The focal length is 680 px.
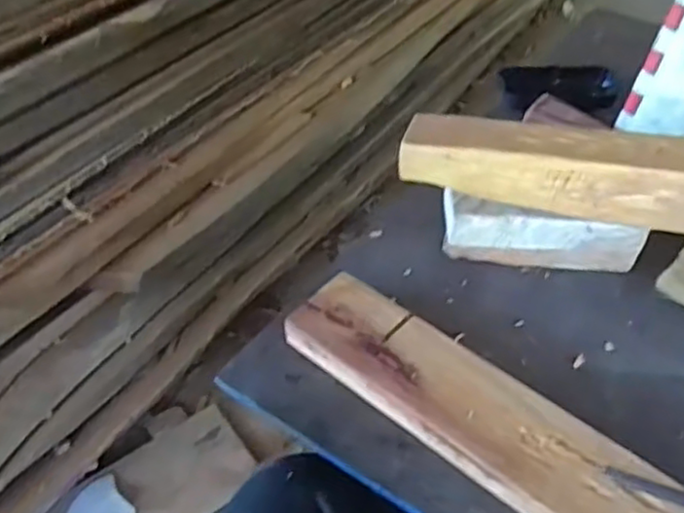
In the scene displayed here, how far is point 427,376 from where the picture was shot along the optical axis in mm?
406

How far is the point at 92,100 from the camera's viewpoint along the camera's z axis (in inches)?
49.72

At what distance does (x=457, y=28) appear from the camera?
178.7cm

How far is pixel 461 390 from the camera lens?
0.40m

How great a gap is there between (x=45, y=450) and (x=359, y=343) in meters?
0.86

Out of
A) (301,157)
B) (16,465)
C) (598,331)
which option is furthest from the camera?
(301,157)

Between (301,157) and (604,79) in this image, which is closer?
(604,79)

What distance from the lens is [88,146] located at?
119.7 centimetres

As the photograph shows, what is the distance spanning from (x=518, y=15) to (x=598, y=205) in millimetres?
1774

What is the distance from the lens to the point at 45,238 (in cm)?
116.2

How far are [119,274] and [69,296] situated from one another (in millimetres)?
96

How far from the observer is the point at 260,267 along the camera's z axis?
139.0 centimetres

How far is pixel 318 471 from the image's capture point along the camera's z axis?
43.3 cm

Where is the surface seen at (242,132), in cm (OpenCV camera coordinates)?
(-19.8, -24.7, 137.0)

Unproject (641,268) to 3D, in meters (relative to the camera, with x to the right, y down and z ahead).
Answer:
(0.220, 0.009, 0.491)

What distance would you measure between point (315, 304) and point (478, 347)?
0.11 m

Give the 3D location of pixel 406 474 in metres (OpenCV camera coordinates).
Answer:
(0.038, 0.128, 0.394)

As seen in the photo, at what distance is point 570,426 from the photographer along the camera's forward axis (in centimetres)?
38.3

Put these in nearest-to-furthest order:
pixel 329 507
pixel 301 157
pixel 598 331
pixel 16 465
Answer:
1. pixel 329 507
2. pixel 598 331
3. pixel 16 465
4. pixel 301 157

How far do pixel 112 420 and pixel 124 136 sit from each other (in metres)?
0.50

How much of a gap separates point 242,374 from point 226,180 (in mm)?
921

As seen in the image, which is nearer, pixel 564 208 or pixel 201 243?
pixel 564 208

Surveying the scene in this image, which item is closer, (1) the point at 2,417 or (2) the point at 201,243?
(1) the point at 2,417
